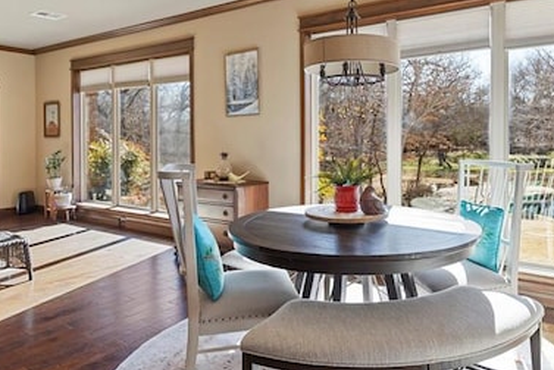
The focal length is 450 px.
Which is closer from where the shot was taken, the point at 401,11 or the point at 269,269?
the point at 269,269

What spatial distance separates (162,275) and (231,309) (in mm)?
2332

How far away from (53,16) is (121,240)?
111 inches

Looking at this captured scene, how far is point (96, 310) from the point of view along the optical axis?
3483 mm

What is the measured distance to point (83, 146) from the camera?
23.6 ft

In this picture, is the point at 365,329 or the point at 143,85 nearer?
the point at 365,329

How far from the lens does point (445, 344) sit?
59.3 inches

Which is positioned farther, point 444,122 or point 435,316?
point 444,122

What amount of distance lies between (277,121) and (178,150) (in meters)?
1.79

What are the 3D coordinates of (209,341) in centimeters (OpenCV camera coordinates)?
(-39, 93, 290)

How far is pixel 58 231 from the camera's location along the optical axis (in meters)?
6.26

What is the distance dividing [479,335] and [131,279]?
10.7ft

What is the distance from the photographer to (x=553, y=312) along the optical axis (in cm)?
305

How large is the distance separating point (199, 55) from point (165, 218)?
2.05 meters

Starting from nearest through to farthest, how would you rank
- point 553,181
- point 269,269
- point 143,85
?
point 269,269
point 553,181
point 143,85

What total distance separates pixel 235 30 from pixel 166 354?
3412 mm

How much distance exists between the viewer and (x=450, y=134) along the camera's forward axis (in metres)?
3.54

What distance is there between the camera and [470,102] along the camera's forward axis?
3422mm

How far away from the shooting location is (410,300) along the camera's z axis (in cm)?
178

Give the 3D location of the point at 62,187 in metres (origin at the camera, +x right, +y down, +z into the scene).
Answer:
(-3.25, -0.01, 7.39)

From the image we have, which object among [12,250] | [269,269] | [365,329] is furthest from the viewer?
[12,250]

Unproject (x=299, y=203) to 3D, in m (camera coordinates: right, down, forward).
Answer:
(0.23, 0.17, 4.43)

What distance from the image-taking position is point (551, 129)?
3.07m
